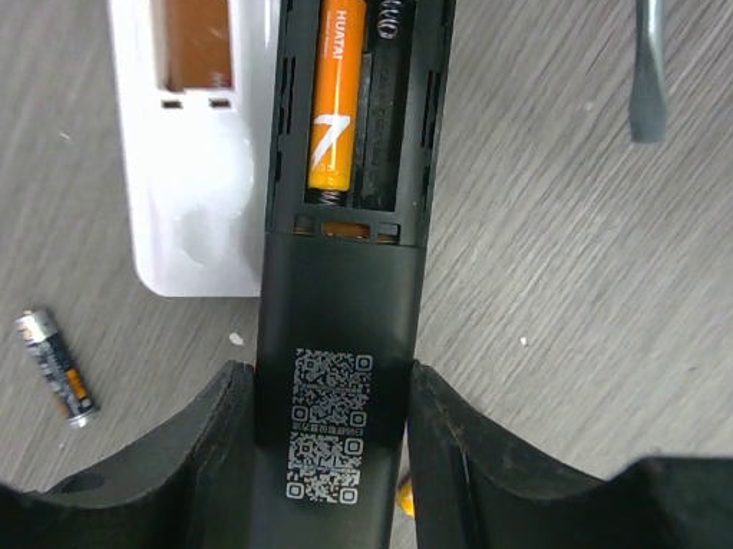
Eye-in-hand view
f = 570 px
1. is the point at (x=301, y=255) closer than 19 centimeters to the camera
Yes
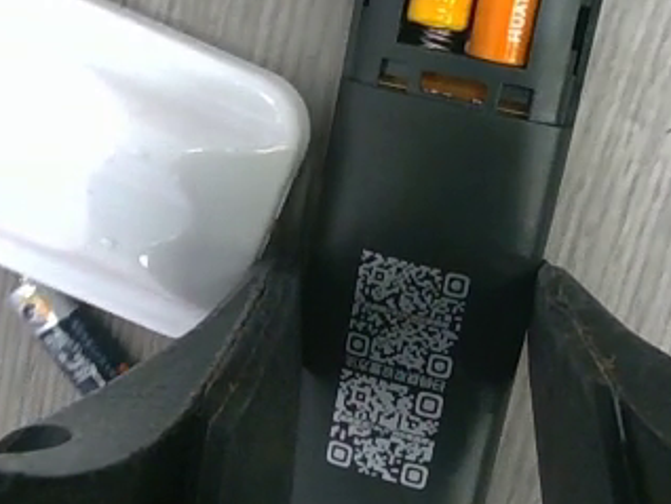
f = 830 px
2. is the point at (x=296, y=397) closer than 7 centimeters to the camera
No
